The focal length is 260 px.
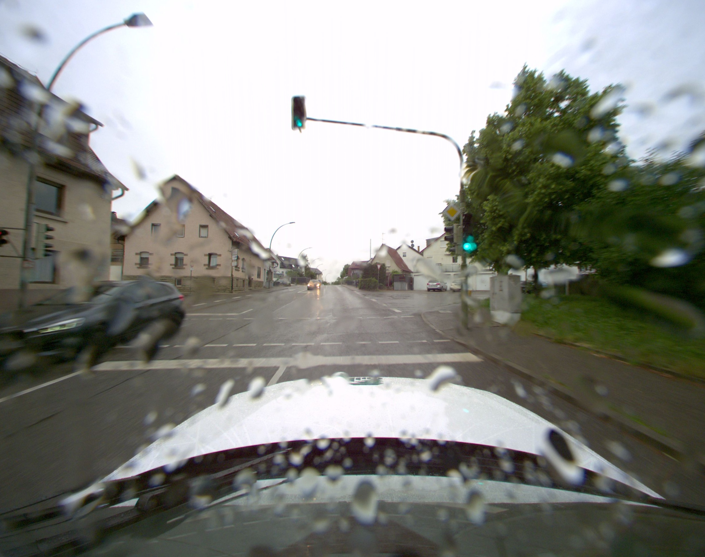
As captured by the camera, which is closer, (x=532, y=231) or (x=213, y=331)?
(x=213, y=331)

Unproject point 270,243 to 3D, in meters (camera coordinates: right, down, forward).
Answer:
(-12.95, -4.99, 39.34)

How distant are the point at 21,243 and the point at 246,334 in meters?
8.77

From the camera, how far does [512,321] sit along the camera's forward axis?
762 centimetres

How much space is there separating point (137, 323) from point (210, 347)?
2.32 metres

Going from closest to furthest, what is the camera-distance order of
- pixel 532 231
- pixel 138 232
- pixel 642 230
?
pixel 642 230 < pixel 532 231 < pixel 138 232

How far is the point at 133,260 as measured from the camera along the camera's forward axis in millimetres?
25727

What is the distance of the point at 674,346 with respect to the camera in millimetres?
4382

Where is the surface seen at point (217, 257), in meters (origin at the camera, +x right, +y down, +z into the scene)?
(-16.84, -2.33, 31.79)

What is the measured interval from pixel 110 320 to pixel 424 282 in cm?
3577

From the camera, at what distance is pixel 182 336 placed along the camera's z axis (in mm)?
7298

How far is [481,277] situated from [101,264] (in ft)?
119

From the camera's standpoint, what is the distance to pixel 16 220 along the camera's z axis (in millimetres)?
8729

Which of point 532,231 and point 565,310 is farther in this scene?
point 532,231

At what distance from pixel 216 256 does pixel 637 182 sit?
114 feet

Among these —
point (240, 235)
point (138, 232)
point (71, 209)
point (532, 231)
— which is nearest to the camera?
point (532, 231)

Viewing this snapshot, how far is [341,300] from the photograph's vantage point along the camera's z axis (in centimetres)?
1911

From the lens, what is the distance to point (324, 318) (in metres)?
10.6

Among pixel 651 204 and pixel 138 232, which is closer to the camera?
pixel 651 204

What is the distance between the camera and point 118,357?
546 centimetres

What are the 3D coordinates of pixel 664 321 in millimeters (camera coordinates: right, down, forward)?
(7495, 1072, 6437)

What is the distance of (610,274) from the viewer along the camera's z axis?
6.84m

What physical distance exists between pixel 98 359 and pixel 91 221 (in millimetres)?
9052
